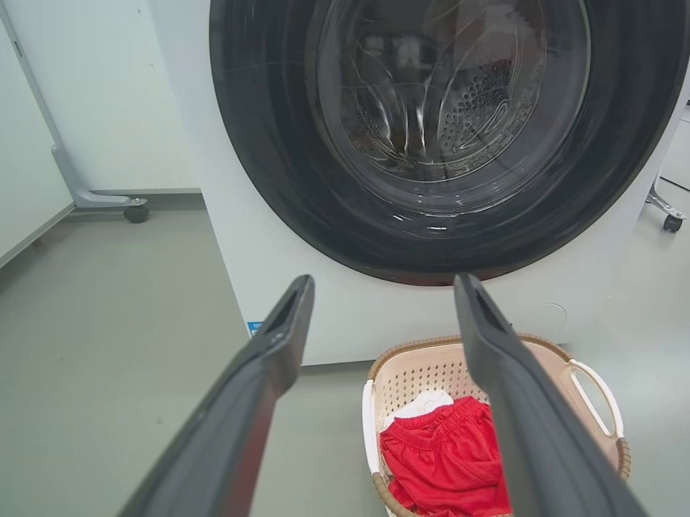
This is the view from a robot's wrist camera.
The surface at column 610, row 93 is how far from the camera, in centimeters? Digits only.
36.8

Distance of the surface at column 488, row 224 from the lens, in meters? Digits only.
0.453

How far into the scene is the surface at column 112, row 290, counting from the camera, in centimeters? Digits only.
90.8

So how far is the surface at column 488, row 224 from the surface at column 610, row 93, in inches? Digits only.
7.9

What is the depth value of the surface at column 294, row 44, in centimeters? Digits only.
35.8

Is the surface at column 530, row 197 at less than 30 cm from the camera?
Nope

